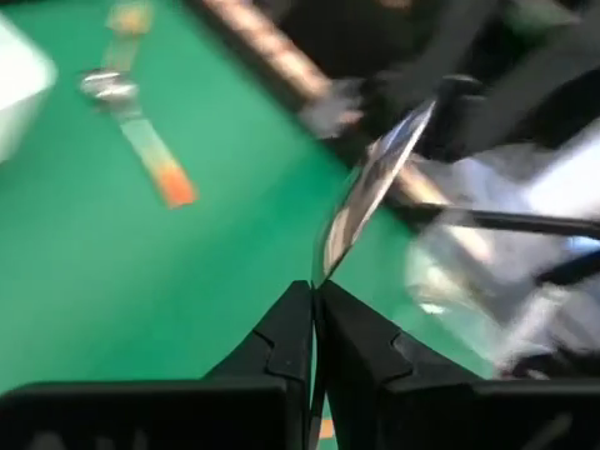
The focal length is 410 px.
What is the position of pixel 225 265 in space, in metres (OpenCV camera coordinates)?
(-0.070, 0.038, 0.376)

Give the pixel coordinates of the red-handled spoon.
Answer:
(373, 188)

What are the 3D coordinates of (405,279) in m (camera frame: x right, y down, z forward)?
(0.145, 0.075, 0.569)

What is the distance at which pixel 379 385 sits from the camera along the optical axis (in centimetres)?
6.0

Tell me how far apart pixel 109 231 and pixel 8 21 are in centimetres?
22.8

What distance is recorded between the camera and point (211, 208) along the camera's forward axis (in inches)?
15.86

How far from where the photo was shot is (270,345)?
2.71 inches

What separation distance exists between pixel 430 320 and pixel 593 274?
25.8cm

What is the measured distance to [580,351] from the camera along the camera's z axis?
0.781 m

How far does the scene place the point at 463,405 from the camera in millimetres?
39

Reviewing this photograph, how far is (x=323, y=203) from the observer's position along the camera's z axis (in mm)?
535

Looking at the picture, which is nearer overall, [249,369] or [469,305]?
[249,369]

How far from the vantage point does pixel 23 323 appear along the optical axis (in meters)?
0.245

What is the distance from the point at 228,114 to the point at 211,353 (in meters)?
0.302

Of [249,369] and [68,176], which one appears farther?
[68,176]

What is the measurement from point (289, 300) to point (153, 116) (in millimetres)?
380

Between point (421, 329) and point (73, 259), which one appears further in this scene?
point (421, 329)

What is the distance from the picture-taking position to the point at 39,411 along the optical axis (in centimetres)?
3.4
